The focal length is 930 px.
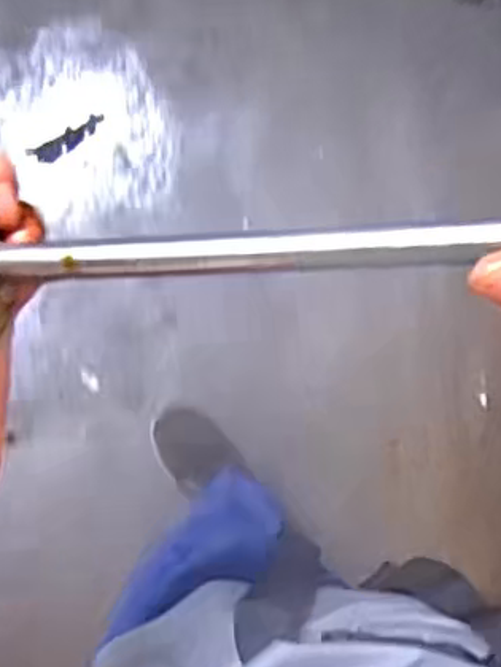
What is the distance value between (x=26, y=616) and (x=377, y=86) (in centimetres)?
98.3

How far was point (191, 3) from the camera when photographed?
1515 mm

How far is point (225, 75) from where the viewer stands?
149.6cm

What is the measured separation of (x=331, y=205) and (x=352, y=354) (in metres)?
0.271

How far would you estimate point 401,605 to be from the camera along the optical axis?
527 millimetres

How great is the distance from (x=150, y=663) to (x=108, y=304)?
37.66 inches

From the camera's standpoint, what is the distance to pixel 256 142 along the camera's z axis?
1.500m

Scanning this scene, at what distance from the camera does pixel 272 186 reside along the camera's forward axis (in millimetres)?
1504

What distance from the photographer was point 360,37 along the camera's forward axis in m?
1.496

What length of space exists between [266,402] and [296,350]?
0.091m

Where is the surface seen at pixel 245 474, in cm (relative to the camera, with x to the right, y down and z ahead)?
(-0.6, 20.4, 132.2)

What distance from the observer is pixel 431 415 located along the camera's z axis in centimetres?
138.9

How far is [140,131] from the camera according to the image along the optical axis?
4.898 ft

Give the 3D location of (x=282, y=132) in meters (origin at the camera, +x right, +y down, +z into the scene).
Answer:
(0.053, -0.313, 1.500)

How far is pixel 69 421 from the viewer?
4.688 ft

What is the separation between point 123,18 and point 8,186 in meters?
1.240

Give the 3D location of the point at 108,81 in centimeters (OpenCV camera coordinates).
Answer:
(-21.5, -38.4, 149.5)

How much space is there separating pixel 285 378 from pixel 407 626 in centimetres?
90.0
